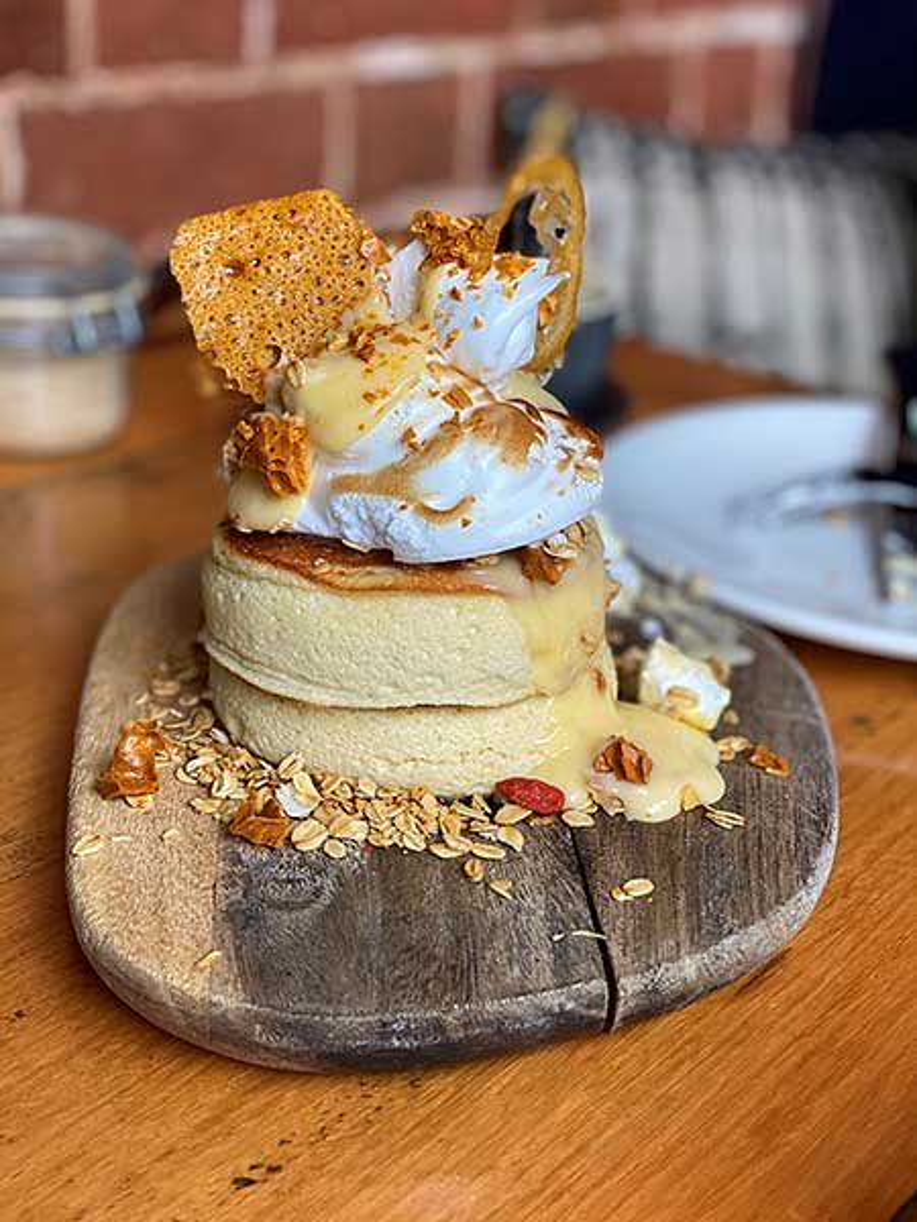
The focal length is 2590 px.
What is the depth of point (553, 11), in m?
2.19
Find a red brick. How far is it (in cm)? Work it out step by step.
Position in the image: (170, 157)
Endpoints: (27, 174), (320, 141)
Size in pixels = sqrt((320 - 27)^2 + (174 - 141)^2) = 295 px
Physical size ≈ 21.0 cm
Distance from the camera = focal length * physical size / size in pixels = 2590 * 21.0 / 295 = 184.4 cm
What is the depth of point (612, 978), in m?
0.96
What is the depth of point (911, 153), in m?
2.39
